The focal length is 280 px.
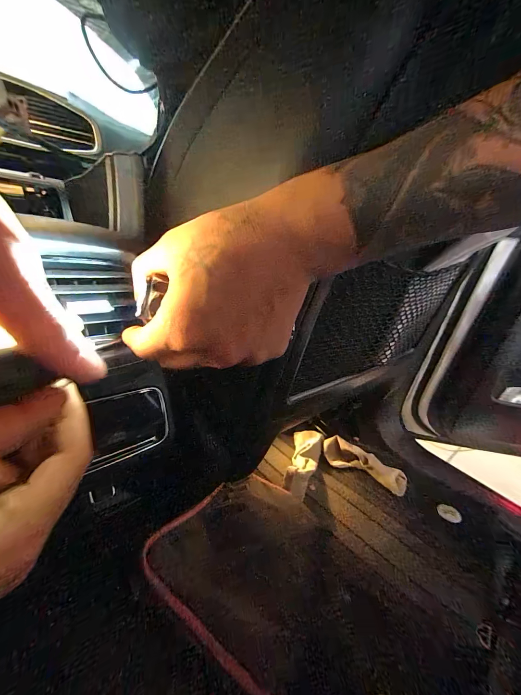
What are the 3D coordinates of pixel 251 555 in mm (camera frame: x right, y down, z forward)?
(-15, 334, 457)

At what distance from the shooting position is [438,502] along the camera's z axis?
2.085ft

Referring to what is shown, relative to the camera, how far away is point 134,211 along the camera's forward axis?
24.6 cm

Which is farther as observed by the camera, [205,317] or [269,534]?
[269,534]

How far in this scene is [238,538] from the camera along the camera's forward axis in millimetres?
466

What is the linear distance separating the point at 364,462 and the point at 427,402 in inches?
11.93

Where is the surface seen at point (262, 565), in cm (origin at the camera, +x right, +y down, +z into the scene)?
(0.3, 34.7, 45.2)

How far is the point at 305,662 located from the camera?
0.378 metres

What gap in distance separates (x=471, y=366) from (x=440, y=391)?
4.28 inches

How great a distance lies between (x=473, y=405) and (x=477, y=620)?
0.437 meters

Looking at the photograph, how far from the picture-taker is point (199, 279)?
14.4 centimetres

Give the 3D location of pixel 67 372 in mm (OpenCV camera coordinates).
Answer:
(-87, 11, 128)

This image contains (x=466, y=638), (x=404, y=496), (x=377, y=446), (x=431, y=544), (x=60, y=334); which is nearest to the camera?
(x=60, y=334)

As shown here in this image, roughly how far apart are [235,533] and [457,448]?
5.119 ft

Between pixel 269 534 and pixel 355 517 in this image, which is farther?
pixel 355 517

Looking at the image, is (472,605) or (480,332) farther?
(480,332)

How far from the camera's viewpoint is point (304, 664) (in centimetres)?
37.5

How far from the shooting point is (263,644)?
1.229 feet

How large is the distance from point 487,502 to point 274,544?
521 mm

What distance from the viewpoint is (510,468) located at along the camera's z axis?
1421 mm

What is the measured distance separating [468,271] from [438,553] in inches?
24.77

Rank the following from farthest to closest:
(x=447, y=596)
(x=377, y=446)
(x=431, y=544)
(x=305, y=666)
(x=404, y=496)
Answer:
(x=377, y=446) > (x=404, y=496) > (x=431, y=544) > (x=447, y=596) > (x=305, y=666)

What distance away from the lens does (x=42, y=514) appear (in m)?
0.130
